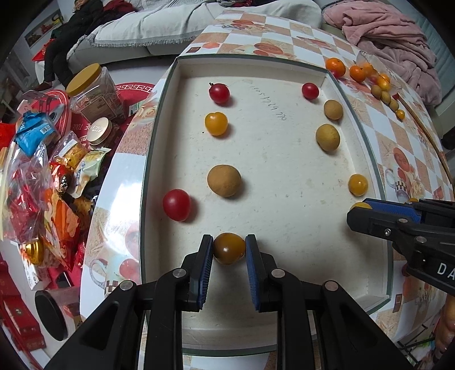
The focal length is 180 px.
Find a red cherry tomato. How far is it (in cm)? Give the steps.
Position in the image: (176, 201)
Edge pixels: (176, 189), (176, 221)
Apparent size = 221 − 189 = 32 px
Real size ≈ 2.4 cm
Depth = focal length × real size / apparent size = 180 × 2.4 / 32 = 13.5 cm
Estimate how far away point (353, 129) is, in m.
0.156
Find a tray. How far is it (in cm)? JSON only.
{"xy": [294, 201], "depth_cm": 14.6}
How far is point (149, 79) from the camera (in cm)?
92.5
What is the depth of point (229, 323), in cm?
11.5
